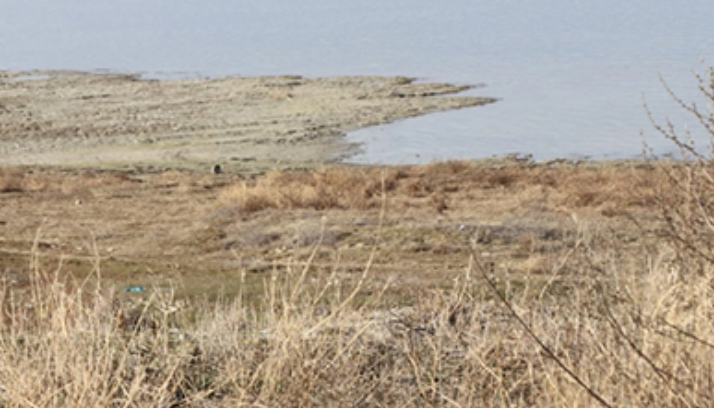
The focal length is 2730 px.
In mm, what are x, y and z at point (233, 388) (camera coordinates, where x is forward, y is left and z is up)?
(13986, 633, -945)

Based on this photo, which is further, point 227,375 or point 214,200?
point 214,200

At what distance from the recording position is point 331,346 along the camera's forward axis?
14203 millimetres

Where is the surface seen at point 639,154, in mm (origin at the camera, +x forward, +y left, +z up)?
(54537, -5612, 990)

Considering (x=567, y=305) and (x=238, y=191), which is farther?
(x=238, y=191)

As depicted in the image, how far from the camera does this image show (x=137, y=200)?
46.7 m

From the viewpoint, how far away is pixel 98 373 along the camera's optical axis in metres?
12.9

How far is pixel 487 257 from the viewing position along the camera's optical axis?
3436 cm

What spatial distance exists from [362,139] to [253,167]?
21.1 feet

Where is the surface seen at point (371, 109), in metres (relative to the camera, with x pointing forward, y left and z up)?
(65.16, -0.35, 2.24)

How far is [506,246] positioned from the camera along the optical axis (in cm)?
3687

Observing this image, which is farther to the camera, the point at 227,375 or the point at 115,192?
the point at 115,192

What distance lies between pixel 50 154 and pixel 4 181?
9650 mm

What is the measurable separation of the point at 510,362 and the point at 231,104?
175ft

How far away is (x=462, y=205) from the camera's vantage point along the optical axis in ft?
144

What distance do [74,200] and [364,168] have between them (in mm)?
7417

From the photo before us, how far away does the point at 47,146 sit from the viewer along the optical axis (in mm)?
60536

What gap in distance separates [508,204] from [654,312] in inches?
1226

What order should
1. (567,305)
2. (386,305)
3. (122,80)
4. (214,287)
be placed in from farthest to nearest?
(122,80)
(214,287)
(386,305)
(567,305)

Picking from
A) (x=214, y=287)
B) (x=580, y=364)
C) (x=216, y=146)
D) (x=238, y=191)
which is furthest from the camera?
(x=216, y=146)

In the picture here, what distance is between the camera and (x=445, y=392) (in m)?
14.7

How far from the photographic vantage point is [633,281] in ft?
43.0

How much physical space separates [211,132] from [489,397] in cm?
4817
